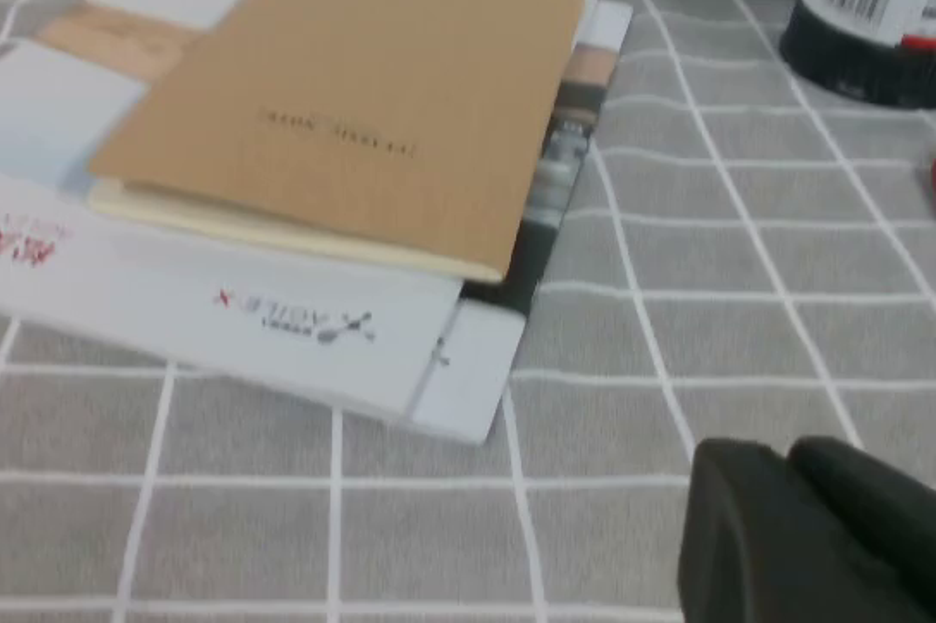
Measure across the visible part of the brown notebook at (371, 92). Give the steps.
Real span ≈ 14.3 cm
Opposite edges: (192, 44), (541, 139)
Span in the image = √((541 - 192)² + (139 - 44)²) = 362 px
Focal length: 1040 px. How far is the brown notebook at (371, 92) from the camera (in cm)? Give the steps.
Depth = focal length × real span / span in the image = 1040 × 14.3 / 362 = 41.1 cm
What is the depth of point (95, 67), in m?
0.421
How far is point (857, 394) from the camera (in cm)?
30.2
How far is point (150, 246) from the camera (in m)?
0.337
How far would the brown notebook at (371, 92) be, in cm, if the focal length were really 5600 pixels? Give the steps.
Depth = focal length × real span / span in the image = 5600 × 14.3 / 362 = 221.2 cm
